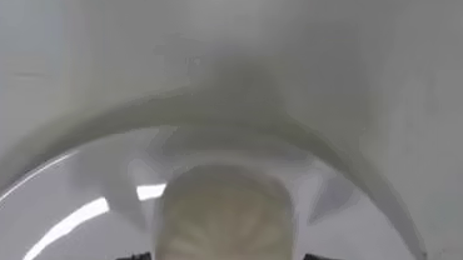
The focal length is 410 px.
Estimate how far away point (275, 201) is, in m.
0.253
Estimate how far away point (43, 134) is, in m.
0.246
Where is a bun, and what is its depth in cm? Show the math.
Location: (224, 230)
Edge pixels: (155, 233), (294, 233)
Size in pixels = 294 - 155 = 139 px
True size ≈ 8.6 cm
Distance = focal length · true size / size in pixels = 410 · 8.6 / 139 = 25.4 cm
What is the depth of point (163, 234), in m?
0.247
